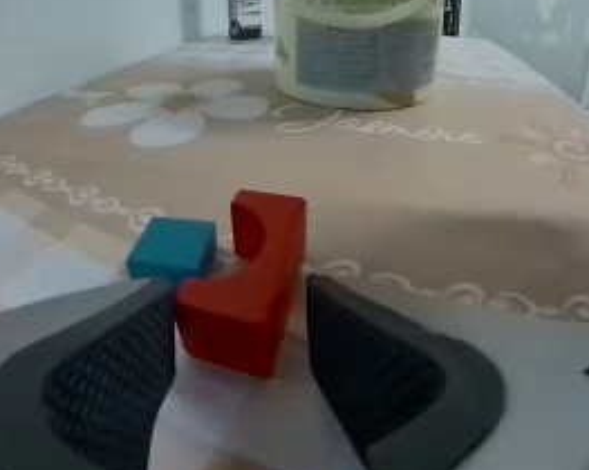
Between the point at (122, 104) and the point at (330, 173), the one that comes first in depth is the point at (330, 173).
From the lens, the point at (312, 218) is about one hundred eighty millimetres away.
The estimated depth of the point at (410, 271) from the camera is one hundred fifty-two millimetres.
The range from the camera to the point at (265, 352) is one hundred twenty-one millimetres.
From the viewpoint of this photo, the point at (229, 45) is five hundred thirty-nine millimetres away.
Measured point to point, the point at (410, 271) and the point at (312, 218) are fifty-six millimetres apart.
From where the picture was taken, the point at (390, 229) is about one hundred seventy-three millimetres away.
